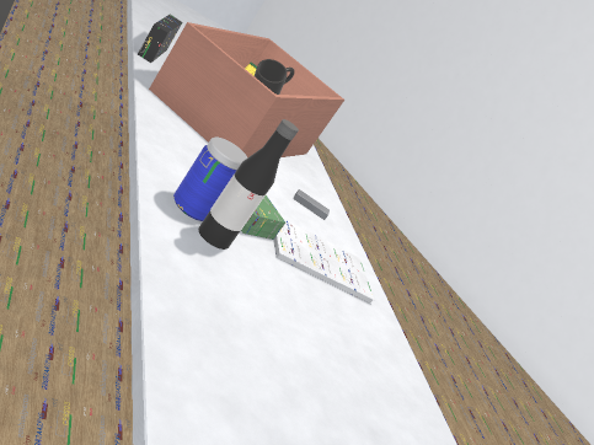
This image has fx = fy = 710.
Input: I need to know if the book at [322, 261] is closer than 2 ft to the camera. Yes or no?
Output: No
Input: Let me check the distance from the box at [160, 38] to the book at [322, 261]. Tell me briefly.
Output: roughly 2.3 ft
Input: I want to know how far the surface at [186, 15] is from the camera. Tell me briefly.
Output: About 7.3 ft from the camera.
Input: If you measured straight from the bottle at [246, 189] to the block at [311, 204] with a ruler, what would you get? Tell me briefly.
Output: 1.4 ft
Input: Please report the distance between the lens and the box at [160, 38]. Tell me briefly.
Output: Its depth is about 5.4 ft.
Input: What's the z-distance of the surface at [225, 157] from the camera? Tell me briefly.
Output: 3.7 ft.
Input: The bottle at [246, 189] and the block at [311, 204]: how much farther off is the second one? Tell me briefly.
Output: 1.3 ft behind.
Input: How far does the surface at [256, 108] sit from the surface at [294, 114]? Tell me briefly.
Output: Around 0.5 ft.
